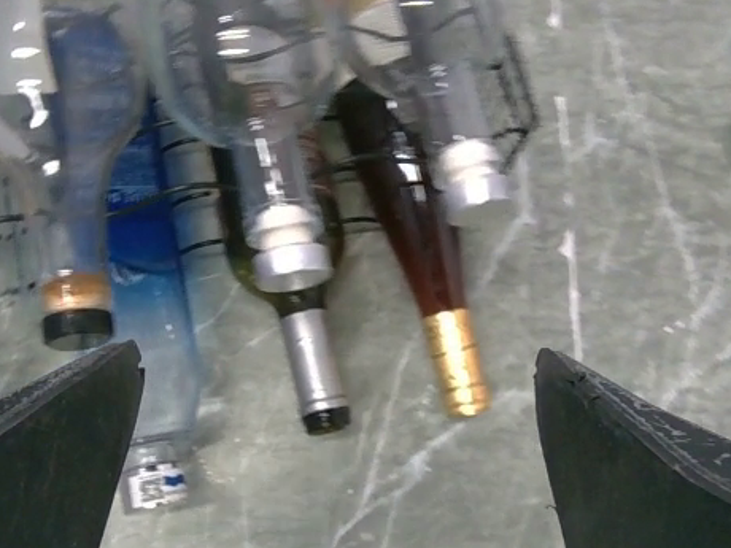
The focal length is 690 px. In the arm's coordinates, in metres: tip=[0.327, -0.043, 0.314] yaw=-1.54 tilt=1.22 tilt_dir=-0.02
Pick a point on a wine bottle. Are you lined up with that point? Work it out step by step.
Wine bottle: pixel (312, 364)
Going straight down, the gripper lands at: (287, 465)
Offset right in the picture: about 0.010 m
Offset up in the picture: about 0.050 m
Picture right, in the arm's axes = (cos(yaw), sin(yaw)) = (cos(-1.54), sin(-1.54)) = (0.031, -1.000)
Picture up, in the arm's axes = (-sin(yaw), cos(yaw)) = (1.000, 0.031)
Move = offset right * picture right + offset up * picture up = 0.010 * (0.031, -1.000) + 0.050 * (1.000, 0.031) = (0.050, -0.008) m
New position = tip + move = (0.327, -0.043) + (0.050, -0.008) = (0.377, -0.051) m
Length of the move = sqrt(0.050^2 + (-0.008)^2) = 0.051 m
Lined up (within 0.02 m)? 0.051 >= 0.02, so no
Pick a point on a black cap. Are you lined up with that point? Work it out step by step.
Black cap: pixel (77, 329)
Going straight down, the gripper lands at: (287, 465)
Offset right in the picture: about -0.092 m
Offset up in the picture: about 0.039 m
Picture right, in the arm's axes = (cos(yaw), sin(yaw)) = (cos(-1.54), sin(-1.54)) = (0.031, -1.000)
Picture up, in the arm's axes = (-sin(yaw), cos(yaw)) = (1.000, 0.031)
Move = offset right * picture right + offset up * picture up = -0.092 * (0.031, -1.000) + 0.039 * (1.000, 0.031) = (0.036, 0.093) m
New position = tip + move = (0.327, -0.043) + (0.036, 0.093) = (0.363, 0.050) m
Length of the move = sqrt(0.036^2 + 0.093^2) = 0.100 m
Lined up (within 0.02 m)? 0.100 >= 0.02, so no
